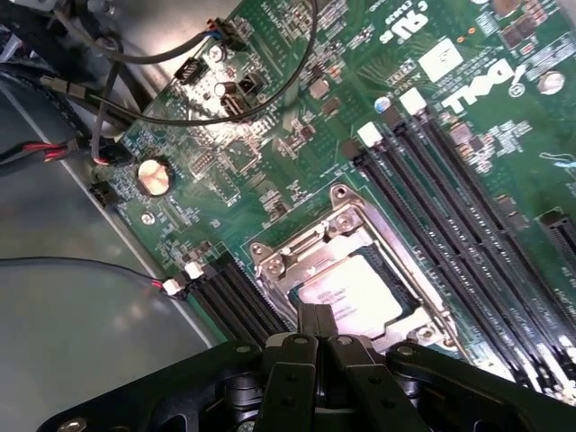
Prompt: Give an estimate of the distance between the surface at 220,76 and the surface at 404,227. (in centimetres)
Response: Close to 11.5 cm.

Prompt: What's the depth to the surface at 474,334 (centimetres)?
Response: The camera is 17.5 cm from the surface at 474,334.

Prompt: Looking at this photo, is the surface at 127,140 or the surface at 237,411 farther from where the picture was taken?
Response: The surface at 127,140, I'd say.

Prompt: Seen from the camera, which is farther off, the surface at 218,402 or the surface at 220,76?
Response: Probably the surface at 220,76.

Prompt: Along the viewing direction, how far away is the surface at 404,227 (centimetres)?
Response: 16.7 cm.

